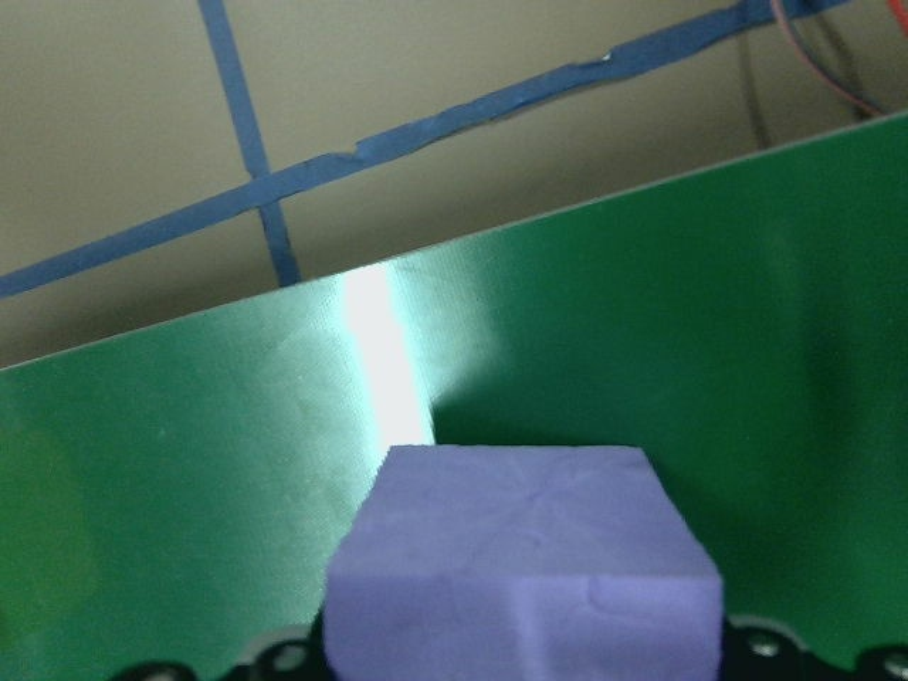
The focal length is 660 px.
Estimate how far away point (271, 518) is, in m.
0.185
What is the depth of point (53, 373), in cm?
20.1
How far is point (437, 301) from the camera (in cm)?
15.6
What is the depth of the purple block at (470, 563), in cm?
11.2
